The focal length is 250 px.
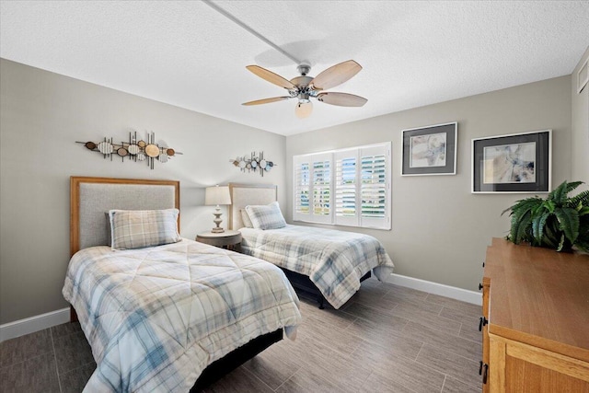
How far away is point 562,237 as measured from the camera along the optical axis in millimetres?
1478

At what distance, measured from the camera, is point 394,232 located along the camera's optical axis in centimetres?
364

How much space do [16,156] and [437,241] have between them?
467 centimetres

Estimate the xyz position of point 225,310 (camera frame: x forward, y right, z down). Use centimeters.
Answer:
(154, -43, 71)

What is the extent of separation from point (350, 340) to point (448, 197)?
2156mm

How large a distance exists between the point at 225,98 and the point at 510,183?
347 centimetres

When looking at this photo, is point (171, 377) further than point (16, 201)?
No

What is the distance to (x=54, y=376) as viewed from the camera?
180cm

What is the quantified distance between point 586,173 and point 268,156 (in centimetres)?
402

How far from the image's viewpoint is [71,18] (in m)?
1.73

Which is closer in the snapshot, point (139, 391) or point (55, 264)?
point (139, 391)

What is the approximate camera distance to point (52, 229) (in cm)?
248

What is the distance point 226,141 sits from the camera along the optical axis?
159 inches

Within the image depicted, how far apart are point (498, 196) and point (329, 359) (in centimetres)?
259

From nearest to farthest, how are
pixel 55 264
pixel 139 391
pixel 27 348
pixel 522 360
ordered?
1. pixel 522 360
2. pixel 139 391
3. pixel 27 348
4. pixel 55 264

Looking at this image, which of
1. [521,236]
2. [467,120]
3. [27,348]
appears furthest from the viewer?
[467,120]

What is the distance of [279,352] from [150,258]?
137cm

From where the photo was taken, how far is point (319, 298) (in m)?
2.88

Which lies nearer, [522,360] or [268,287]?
[522,360]

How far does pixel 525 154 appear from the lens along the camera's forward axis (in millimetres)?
2680

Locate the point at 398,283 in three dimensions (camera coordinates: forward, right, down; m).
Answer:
(3.59, 1.51, 1.27)

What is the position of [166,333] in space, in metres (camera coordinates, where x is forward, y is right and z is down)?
(1.28, -0.67, 0.71)

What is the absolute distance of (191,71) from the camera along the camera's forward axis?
8.00ft
